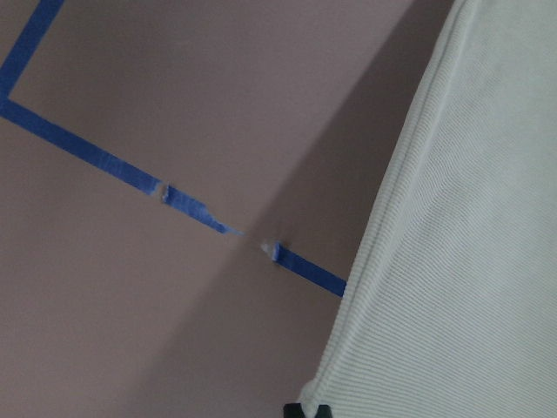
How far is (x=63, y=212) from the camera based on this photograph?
217 millimetres

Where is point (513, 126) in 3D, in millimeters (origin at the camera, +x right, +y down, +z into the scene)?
(138, -50, 239)

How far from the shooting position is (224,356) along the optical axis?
23.8 cm

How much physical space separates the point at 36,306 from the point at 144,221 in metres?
0.073

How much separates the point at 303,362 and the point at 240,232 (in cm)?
8.8

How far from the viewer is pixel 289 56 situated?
9.21 inches

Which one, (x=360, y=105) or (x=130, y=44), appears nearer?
(x=130, y=44)

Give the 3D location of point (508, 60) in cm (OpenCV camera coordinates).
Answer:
(13.5, -8.8, 23.6)

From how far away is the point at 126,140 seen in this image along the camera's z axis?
0.221 m

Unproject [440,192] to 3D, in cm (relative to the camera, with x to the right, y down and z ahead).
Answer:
(9.0, -1.0, 22.5)

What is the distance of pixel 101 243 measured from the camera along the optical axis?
222 millimetres

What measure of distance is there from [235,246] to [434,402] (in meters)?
0.140

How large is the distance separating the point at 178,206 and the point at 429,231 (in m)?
0.140

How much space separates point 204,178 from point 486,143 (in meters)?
0.164

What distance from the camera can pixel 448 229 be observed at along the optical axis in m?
0.226

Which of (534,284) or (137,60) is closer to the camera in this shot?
(137,60)

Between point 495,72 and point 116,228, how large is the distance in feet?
0.767

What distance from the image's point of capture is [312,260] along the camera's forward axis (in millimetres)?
244

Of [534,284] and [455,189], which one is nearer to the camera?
[455,189]

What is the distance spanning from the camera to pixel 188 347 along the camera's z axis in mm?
234

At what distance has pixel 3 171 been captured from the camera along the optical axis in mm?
211
